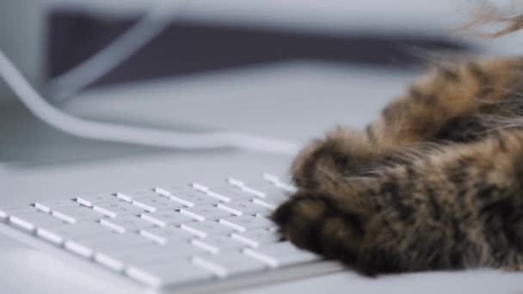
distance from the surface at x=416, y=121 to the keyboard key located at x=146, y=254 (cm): 13.4
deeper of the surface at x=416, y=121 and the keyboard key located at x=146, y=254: surface at x=416, y=121
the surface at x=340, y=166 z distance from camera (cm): 46.0
